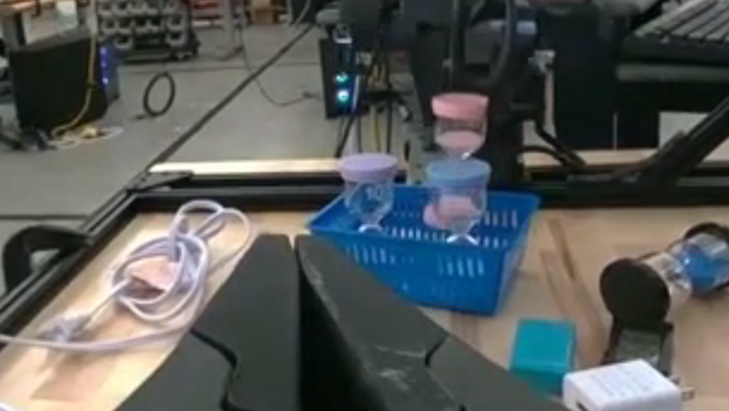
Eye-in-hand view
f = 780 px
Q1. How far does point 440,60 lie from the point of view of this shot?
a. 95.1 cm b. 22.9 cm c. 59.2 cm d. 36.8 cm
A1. c

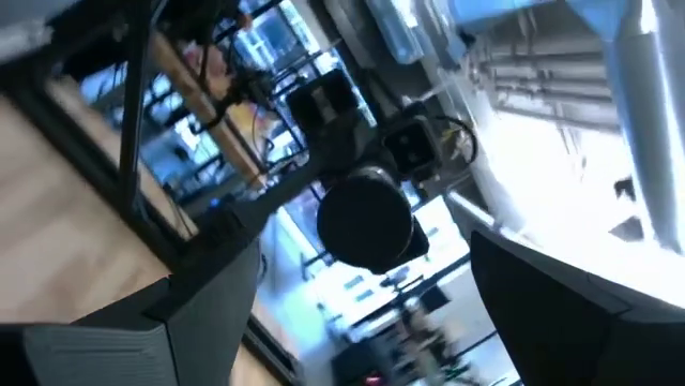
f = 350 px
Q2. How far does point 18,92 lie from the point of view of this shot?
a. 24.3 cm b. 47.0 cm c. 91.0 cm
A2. b

